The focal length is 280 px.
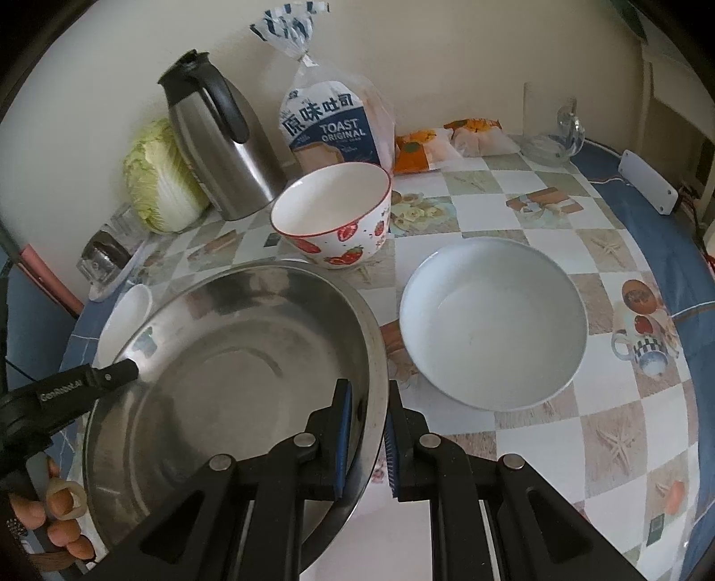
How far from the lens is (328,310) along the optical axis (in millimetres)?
164

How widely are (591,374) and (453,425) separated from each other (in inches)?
4.57

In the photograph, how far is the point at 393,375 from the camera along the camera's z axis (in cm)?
19.3

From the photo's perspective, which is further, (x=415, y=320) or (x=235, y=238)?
(x=235, y=238)

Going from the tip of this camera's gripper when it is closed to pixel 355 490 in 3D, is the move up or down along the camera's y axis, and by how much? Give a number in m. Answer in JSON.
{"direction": "down", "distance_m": 0.029}

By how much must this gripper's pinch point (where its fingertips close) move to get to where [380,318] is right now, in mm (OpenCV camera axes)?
(14, -34, 93)

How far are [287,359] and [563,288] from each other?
0.186m

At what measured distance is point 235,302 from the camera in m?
0.206

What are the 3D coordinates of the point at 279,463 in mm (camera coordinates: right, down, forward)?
(-24, 42, 68)

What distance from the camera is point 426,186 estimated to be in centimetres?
30.3

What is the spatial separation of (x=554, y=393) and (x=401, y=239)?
201mm

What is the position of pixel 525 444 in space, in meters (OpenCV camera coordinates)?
(0.107, 0.085, 0.142)

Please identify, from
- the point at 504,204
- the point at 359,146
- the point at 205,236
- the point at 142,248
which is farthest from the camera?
the point at 142,248

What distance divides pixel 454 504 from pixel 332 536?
5.5cm

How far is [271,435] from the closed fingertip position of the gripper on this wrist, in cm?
6.8

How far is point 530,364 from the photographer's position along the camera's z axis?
0.143m

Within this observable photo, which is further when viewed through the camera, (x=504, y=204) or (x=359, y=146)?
(x=359, y=146)

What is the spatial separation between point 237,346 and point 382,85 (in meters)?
0.432

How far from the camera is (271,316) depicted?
0.638ft

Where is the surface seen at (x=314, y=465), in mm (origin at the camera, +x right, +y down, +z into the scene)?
(-14, 45, 73)

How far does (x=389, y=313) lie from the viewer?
222 millimetres

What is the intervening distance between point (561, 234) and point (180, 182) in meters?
0.532

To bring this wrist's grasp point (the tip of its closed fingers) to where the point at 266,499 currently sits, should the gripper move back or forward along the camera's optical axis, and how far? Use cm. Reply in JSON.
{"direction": "back", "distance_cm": 7.6}

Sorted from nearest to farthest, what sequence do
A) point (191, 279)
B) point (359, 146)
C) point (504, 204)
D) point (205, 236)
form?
point (504, 204)
point (359, 146)
point (191, 279)
point (205, 236)

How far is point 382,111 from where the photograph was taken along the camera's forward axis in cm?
26.9

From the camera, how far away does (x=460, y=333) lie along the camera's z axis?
17.2cm

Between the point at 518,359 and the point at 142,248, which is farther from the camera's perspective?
the point at 142,248
